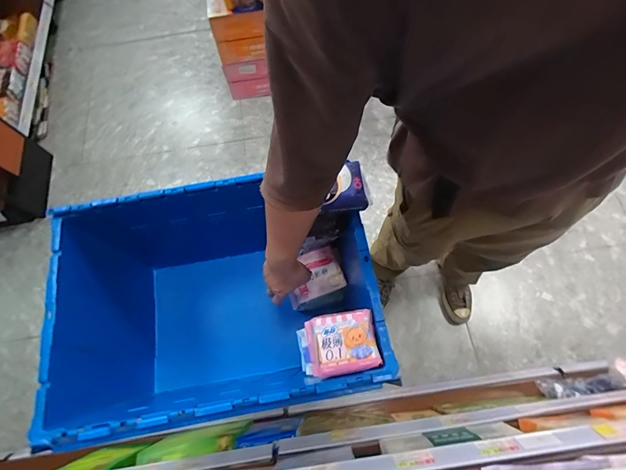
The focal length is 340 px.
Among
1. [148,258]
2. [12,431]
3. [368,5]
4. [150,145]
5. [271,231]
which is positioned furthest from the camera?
[150,145]

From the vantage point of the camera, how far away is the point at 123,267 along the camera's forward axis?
81.4 cm

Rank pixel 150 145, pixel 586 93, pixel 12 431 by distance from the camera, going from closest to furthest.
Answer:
1. pixel 586 93
2. pixel 12 431
3. pixel 150 145

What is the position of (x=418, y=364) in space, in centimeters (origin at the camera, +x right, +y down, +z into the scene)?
(40.9, 50.3, 132.3)

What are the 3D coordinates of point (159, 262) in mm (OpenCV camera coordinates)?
(-417, 73, 926)

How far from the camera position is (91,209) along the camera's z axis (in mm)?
666

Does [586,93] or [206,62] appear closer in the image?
[586,93]

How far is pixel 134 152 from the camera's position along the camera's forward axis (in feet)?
5.791

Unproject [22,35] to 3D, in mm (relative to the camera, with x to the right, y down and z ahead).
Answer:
(-1574, -1081, 1848)

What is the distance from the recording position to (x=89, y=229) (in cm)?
69.2

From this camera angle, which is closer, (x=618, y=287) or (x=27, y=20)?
(x=618, y=287)

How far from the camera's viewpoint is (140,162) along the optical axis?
1751 mm

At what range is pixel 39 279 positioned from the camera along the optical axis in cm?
149.2

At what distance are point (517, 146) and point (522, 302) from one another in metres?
1.304

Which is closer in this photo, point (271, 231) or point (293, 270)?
point (271, 231)

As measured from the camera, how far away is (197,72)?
6.515ft

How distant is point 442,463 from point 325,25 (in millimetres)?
644

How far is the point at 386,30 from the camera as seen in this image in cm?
23.8

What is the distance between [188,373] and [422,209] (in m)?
0.745

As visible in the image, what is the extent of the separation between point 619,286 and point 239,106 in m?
1.984

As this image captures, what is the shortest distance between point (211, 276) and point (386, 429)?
24.50 inches

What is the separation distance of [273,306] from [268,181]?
66.5cm

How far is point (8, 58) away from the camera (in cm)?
172.4
